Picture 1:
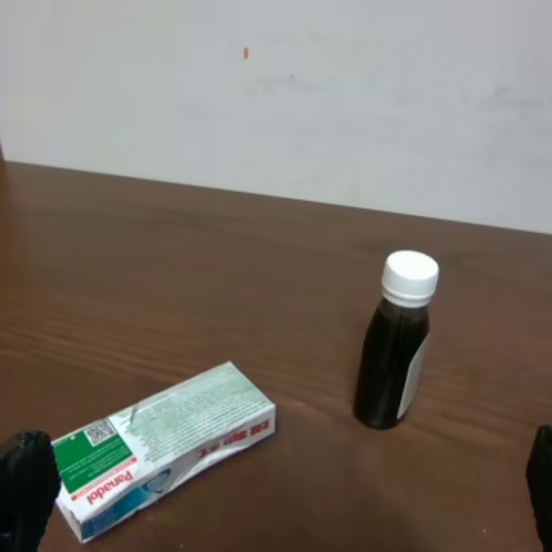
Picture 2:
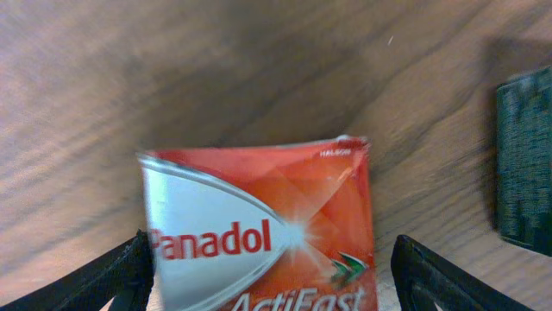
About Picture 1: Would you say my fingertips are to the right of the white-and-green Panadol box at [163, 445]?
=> Yes
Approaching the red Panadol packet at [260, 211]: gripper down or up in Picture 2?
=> Up
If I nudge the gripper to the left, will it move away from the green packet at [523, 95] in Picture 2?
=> Yes
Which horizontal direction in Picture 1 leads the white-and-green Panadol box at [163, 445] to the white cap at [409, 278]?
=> Right
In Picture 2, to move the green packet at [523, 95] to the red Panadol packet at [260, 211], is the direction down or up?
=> Down
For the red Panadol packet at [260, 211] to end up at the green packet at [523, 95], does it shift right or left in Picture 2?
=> Right
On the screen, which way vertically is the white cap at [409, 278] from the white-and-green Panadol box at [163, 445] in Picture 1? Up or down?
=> Up
